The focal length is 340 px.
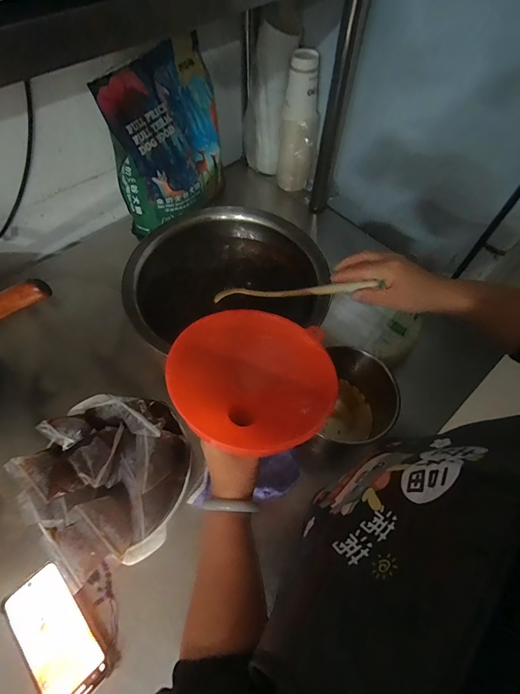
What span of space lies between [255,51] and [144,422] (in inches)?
29.56

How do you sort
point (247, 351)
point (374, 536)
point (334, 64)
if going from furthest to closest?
point (334, 64)
point (247, 351)
point (374, 536)

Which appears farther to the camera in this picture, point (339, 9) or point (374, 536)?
point (339, 9)

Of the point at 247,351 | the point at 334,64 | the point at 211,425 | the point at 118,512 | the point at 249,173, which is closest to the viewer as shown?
the point at 211,425

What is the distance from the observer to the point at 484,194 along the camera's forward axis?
2.511 ft

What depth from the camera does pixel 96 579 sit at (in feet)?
1.507

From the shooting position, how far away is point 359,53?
0.565 metres

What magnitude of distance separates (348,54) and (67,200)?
61.5 centimetres

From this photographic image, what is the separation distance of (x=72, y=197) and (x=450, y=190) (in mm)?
848

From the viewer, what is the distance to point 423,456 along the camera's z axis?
247 mm

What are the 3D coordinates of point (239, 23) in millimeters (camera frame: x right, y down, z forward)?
(-43, -669, 701)

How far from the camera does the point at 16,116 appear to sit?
0.578 metres

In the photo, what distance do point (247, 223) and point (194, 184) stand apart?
194 mm

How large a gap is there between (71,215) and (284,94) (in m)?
0.531

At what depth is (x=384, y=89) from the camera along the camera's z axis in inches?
28.72

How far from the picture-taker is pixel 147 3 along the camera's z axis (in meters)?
0.588

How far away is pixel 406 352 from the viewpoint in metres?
0.598

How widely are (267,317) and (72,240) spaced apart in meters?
0.654

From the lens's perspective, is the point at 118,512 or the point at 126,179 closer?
the point at 118,512

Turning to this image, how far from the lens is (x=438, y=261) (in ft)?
2.616

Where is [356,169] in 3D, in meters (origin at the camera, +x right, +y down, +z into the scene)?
(0.219, -0.403, 0.769)

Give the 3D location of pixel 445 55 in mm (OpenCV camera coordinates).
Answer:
(288, -453, 528)

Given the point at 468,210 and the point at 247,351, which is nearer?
the point at 247,351
